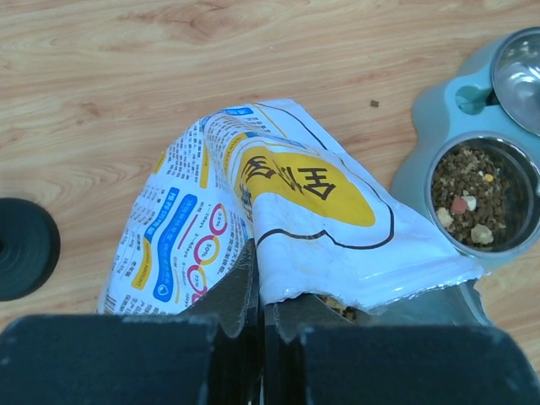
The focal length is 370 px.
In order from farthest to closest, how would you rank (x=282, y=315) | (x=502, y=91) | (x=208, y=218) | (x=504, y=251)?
(x=502, y=91) > (x=504, y=251) > (x=208, y=218) > (x=282, y=315)

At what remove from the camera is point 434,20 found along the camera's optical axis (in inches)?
18.26

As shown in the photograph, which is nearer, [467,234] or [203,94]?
[467,234]

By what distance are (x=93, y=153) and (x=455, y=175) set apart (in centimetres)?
39.8

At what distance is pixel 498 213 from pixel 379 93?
0.191 metres

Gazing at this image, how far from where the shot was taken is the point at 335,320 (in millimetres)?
73

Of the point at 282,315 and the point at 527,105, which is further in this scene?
the point at 527,105

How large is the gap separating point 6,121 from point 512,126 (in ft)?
1.838

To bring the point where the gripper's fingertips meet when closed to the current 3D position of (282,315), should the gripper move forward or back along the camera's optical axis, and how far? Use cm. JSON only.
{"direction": "back", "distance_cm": 7.3}

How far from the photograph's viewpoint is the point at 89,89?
42.1 centimetres

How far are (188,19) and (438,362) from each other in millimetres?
488

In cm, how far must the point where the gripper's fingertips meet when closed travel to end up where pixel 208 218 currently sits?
4.9

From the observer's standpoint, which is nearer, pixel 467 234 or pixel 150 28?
pixel 467 234

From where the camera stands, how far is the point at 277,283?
0.095 meters

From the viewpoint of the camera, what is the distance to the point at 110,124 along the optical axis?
416 millimetres

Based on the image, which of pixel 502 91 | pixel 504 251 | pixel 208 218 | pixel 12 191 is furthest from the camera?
pixel 502 91

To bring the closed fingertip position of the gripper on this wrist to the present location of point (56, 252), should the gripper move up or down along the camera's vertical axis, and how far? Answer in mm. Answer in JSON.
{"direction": "down", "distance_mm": 35}

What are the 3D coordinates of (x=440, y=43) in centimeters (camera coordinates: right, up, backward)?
(21.4, 20.0, -45.9)

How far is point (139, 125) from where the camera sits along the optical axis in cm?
41.8

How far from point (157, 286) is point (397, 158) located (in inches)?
13.13

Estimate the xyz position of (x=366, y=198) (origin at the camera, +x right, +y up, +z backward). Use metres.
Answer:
(0.041, 0.002, -0.154)

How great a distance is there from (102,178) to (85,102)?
0.093 meters

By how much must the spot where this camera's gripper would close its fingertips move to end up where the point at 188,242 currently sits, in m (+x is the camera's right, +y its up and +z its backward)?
(-0.039, -0.002, -0.041)

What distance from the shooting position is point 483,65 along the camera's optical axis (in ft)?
1.337

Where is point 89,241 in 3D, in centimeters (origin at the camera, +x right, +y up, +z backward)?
(-19.7, -4.3, -39.4)

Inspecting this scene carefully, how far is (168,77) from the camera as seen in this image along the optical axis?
0.429 m

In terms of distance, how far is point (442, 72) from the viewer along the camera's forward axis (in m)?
0.453
